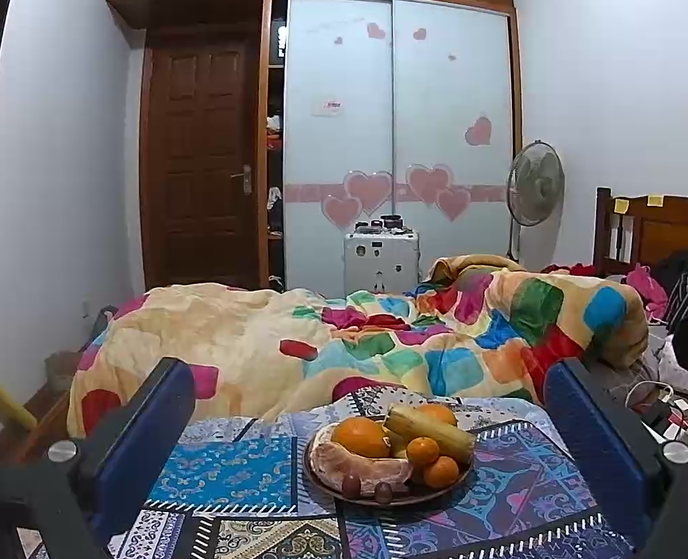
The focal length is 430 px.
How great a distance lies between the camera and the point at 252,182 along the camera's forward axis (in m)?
2.761

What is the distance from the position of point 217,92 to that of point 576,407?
2.975 m

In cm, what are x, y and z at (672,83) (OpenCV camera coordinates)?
(124.2, -71.4, 112.0)

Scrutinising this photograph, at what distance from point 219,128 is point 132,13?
1.038 m

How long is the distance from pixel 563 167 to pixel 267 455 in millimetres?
2070

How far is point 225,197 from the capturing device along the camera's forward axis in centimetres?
276.7

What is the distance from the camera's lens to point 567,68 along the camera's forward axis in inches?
69.55

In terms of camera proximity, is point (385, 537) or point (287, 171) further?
point (287, 171)

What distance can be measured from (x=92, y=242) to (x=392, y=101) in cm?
188.5

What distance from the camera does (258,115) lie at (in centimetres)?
213.6

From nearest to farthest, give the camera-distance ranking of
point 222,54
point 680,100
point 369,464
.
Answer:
1. point 369,464
2. point 680,100
3. point 222,54

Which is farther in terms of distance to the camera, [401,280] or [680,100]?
[401,280]

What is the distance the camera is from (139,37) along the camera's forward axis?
241.8 centimetres

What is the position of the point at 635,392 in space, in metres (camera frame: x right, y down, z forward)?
(0.654, 0.274, 0.776)

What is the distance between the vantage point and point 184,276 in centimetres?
284.1

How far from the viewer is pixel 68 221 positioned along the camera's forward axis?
179.9 centimetres

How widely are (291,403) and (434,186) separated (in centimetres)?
188.0

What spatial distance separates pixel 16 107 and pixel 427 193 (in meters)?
2.128

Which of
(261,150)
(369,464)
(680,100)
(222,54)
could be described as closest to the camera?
(369,464)

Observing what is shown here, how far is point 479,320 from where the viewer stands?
1066 mm

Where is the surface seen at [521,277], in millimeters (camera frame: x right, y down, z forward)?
(439, 0, 994)

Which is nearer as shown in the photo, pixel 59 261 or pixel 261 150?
pixel 59 261

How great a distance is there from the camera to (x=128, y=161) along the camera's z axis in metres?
2.610
